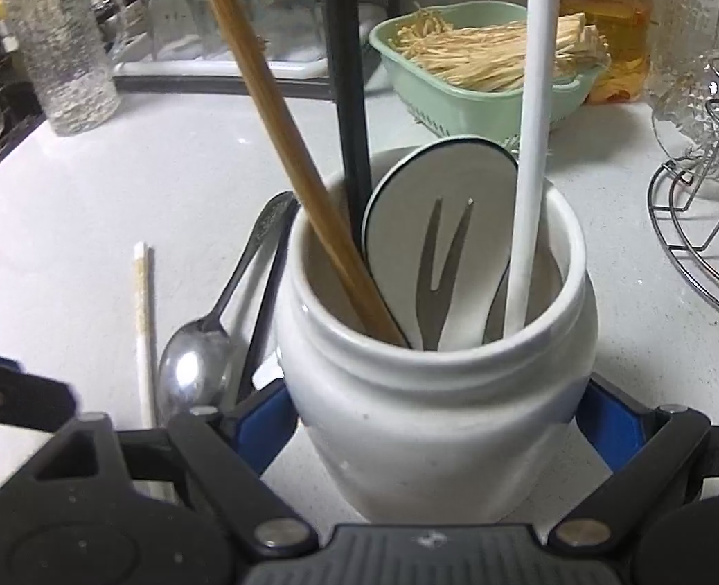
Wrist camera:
What's the depth to the spot at pixel (380, 317)?
=> 11.2 centimeters
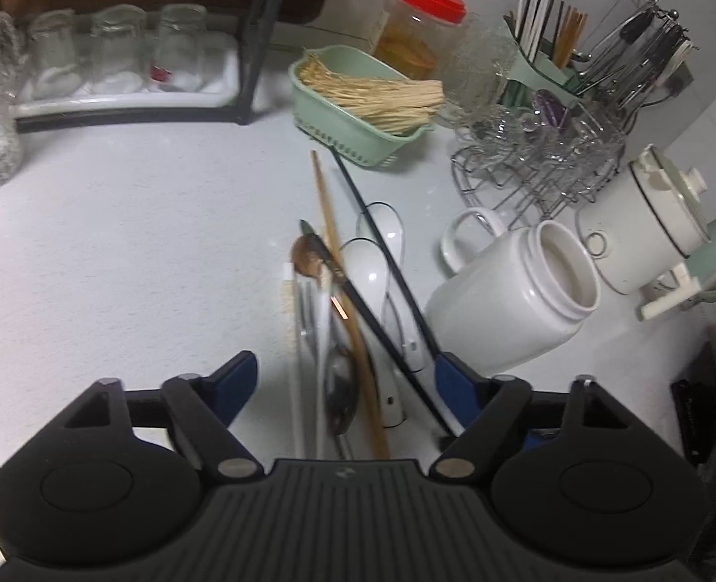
What's the depth to the spot at pixel (209, 100)?
=> 29.3 centimeters
